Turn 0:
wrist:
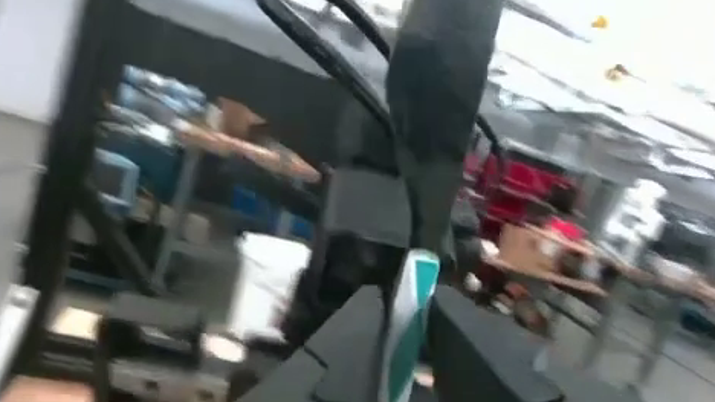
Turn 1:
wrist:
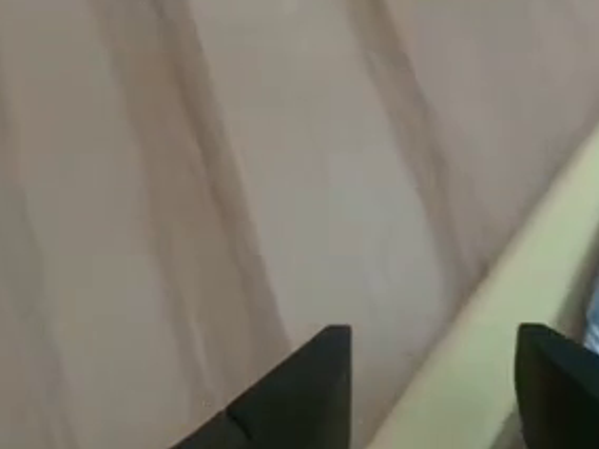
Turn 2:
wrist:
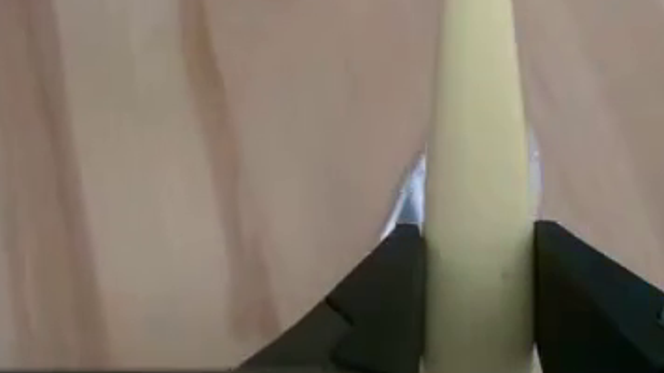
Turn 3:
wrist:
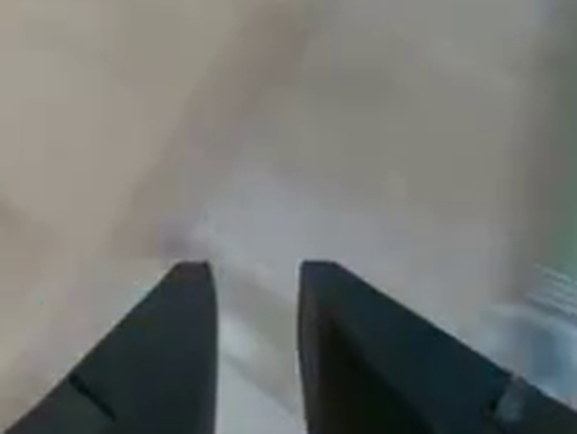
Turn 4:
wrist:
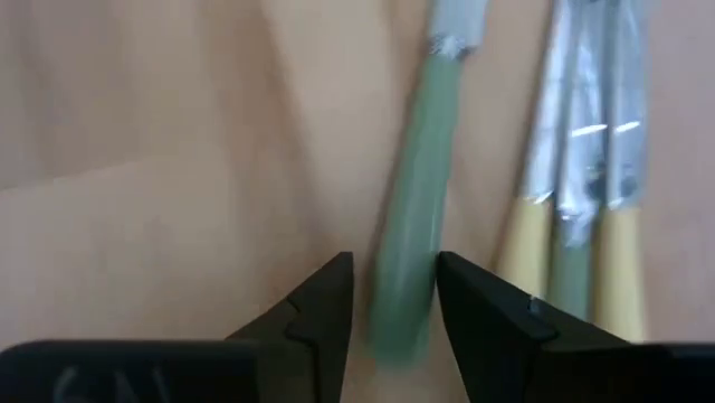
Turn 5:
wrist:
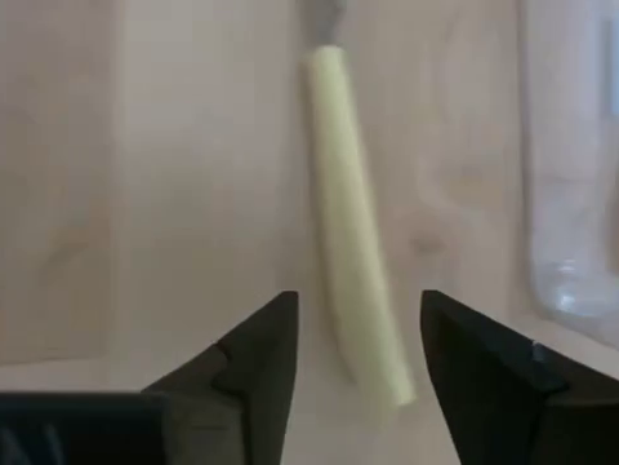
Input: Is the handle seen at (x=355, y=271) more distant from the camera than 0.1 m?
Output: yep
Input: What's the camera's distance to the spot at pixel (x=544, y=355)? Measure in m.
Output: 0.07 m
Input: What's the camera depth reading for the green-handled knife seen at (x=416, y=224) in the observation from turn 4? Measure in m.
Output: 0.11 m
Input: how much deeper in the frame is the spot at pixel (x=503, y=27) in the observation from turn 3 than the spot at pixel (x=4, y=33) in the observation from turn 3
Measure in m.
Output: 0.05 m
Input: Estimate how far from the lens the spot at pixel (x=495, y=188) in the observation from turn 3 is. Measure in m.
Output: 0.26 m
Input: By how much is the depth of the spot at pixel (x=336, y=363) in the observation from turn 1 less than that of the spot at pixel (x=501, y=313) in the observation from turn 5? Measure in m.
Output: 0.08 m
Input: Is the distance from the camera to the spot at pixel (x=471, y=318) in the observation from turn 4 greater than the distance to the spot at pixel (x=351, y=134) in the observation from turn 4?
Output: nope
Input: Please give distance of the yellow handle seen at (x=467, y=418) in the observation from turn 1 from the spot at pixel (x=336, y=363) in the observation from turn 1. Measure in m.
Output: 0.06 m
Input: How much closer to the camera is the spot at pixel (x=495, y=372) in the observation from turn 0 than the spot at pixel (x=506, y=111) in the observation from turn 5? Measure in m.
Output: 0.10 m
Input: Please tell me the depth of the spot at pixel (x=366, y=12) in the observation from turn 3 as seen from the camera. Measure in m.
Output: 0.26 m
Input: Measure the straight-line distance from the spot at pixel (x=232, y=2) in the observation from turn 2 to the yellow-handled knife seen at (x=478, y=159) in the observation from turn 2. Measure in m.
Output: 0.14 m
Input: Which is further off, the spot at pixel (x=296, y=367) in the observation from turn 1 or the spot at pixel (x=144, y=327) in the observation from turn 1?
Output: the spot at pixel (x=144, y=327) in the observation from turn 1
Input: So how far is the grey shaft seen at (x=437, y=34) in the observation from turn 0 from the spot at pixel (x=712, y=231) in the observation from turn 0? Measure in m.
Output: 5.42 m
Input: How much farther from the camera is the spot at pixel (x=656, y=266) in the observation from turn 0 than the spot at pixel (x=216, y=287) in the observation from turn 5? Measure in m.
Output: 3.35 m
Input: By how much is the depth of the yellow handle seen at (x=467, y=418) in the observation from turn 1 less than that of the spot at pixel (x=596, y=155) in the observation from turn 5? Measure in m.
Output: 0.04 m
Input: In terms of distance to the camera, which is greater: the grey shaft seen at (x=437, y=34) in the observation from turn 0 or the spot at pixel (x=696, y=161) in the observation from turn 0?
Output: the spot at pixel (x=696, y=161) in the observation from turn 0
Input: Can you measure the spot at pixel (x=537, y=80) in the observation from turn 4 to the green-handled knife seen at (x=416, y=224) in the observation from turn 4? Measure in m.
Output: 0.08 m
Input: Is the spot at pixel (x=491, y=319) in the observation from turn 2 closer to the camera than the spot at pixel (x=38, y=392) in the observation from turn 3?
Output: yep
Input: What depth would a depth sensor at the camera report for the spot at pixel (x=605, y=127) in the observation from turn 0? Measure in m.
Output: 4.71 m
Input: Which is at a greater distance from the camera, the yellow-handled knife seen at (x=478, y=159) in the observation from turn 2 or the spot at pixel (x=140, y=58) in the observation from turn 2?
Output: the spot at pixel (x=140, y=58) in the observation from turn 2
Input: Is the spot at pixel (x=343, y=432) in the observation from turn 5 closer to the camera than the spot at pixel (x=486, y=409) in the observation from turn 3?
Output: nope
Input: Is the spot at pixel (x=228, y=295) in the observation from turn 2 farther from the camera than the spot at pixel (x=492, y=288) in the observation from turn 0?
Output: nope
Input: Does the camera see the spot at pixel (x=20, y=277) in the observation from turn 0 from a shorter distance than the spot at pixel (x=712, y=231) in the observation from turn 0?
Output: yep
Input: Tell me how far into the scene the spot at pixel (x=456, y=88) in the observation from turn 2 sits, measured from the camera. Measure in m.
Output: 0.10 m
